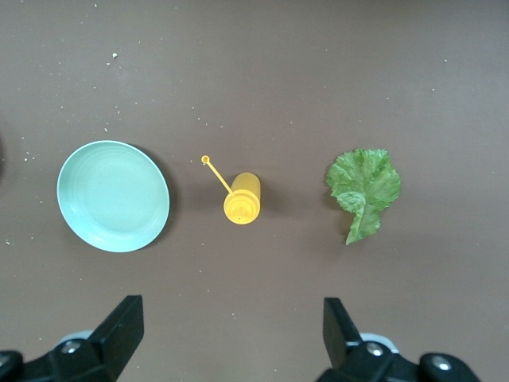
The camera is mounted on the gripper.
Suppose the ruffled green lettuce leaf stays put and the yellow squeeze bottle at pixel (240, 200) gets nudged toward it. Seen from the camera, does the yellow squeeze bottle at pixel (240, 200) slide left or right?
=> right
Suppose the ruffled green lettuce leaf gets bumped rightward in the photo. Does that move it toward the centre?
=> no
